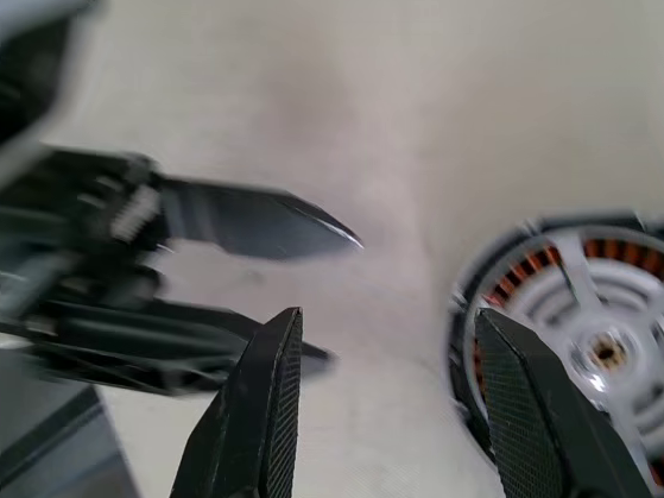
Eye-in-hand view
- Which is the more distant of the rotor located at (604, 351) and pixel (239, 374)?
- Measured from the camera, the farther of the rotor located at (604, 351) and pixel (239, 374) is the rotor located at (604, 351).
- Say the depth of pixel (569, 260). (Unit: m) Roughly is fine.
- From the lens, pixel (569, 260) is about 0.17 metres away.
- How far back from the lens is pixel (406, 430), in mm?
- The camera sees pixel (406, 430) at a depth of 173 millimetres.
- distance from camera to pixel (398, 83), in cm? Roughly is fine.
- The estimated depth of pixel (398, 83) from the camera is 23 centimetres.
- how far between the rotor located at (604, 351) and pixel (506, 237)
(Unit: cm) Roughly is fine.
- The straight-line distance between the rotor located at (604, 351) and pixel (506, 237) is 5 centimetres.
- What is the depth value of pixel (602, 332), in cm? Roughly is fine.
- The camera is separated from pixel (602, 332) by 15 centimetres.
